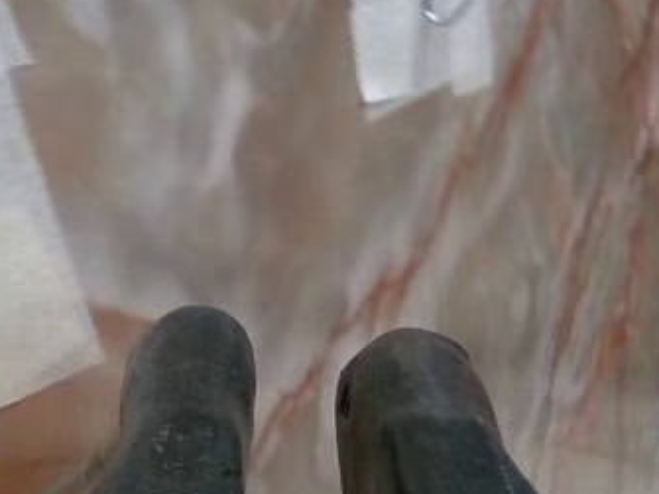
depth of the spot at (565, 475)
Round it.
52 centimetres
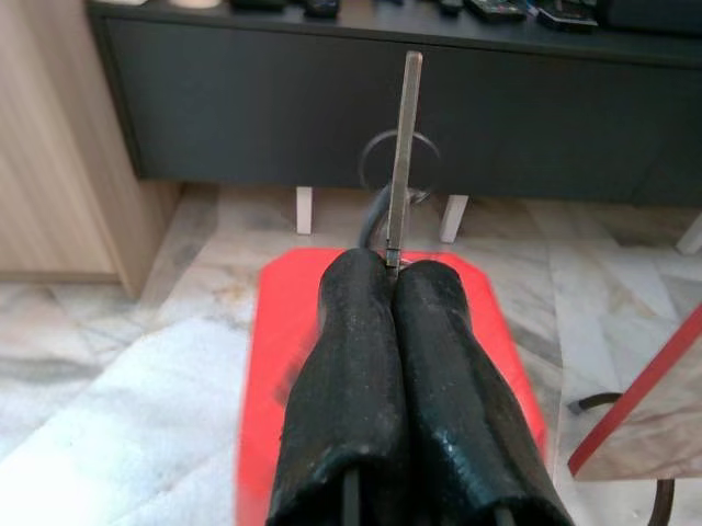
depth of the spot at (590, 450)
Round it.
51 centimetres
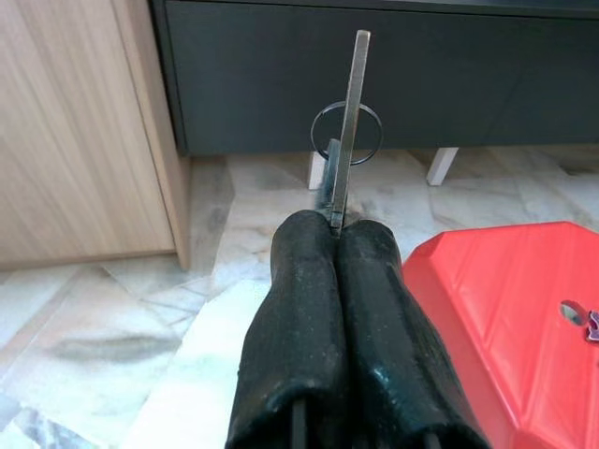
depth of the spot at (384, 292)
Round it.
7 centimetres
